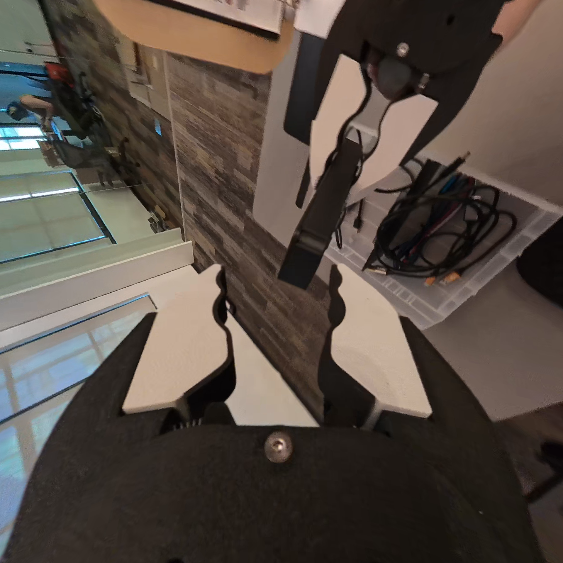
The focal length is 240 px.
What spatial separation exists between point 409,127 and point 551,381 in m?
0.457

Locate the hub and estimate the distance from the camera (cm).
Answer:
(322, 219), 14.3 cm

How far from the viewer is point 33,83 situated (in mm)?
4134

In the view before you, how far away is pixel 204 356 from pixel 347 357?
44 millimetres

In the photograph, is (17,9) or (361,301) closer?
(361,301)

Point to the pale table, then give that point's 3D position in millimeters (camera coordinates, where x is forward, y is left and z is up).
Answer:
(502,350), at (391, -366, -114)

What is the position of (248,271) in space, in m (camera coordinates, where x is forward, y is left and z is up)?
(2.421, 0.335, 0.098)

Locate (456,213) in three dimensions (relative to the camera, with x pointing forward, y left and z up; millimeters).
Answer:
(367, -271, 105)

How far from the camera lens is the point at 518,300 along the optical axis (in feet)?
1.156

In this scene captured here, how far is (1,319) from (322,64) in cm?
360.1

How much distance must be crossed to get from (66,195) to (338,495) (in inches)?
228.36

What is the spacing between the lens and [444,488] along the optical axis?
4.4 cm

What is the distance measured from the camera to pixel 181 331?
81 millimetres

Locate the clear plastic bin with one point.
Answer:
(426, 301)

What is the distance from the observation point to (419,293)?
0.420 m

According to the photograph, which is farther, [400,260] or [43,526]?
[400,260]

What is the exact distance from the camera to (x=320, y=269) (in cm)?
63.1

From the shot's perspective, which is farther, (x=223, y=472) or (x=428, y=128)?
(x=428, y=128)

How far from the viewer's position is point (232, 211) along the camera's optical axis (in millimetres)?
2207

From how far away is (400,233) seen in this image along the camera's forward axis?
0.438 metres
